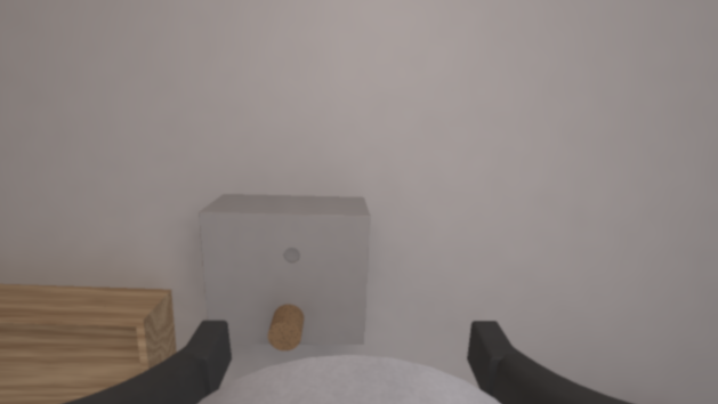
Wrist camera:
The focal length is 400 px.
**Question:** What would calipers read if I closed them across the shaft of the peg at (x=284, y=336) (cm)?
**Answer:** 2.3 cm

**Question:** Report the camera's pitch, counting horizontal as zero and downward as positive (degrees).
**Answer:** 77°

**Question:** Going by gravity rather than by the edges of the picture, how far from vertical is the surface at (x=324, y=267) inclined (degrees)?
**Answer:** 90°

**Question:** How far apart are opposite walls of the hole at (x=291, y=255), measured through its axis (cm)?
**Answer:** 1.2 cm

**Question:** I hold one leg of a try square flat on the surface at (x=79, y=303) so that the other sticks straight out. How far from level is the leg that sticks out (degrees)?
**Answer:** 0°

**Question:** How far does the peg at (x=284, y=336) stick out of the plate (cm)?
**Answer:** 2.6 cm

